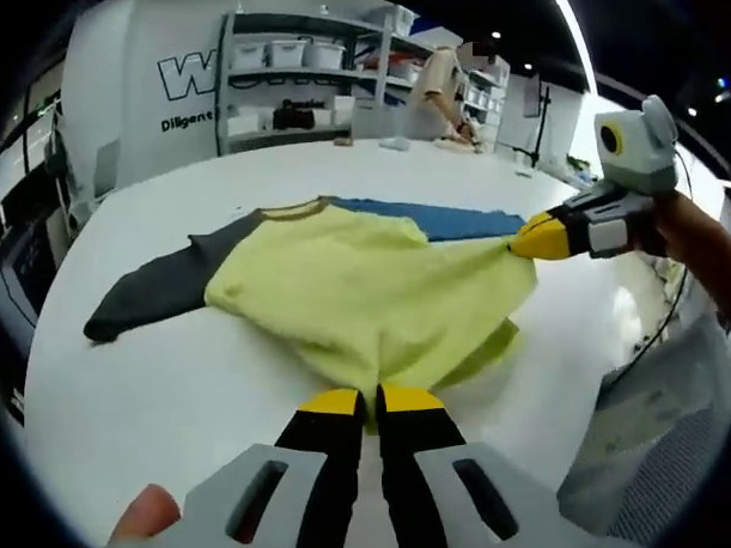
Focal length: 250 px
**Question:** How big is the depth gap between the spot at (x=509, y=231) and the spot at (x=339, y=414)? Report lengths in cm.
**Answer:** 36

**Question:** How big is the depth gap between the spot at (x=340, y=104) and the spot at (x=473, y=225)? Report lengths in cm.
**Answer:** 157

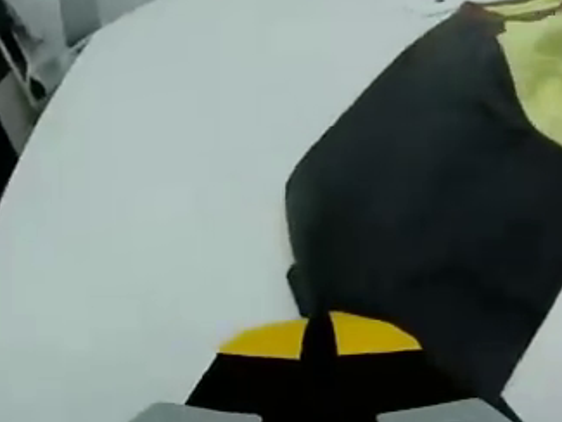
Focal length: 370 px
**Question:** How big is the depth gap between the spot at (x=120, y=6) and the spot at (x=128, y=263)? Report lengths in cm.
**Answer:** 175

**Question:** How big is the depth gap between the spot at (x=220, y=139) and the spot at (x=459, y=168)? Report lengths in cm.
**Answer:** 10

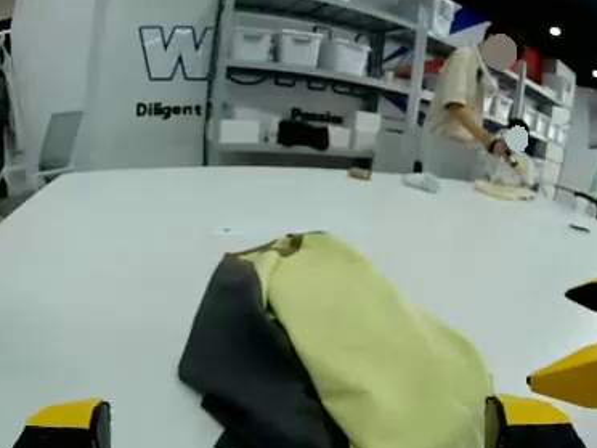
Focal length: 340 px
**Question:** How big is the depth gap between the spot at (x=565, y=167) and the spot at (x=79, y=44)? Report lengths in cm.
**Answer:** 203

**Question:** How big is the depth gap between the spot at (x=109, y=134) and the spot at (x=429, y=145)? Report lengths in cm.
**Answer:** 84

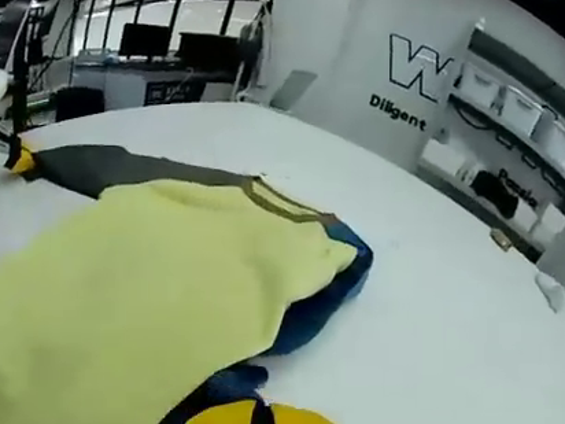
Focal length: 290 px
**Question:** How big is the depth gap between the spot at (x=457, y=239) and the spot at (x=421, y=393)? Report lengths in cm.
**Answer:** 35

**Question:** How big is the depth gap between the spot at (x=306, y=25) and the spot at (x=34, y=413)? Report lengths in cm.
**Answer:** 206

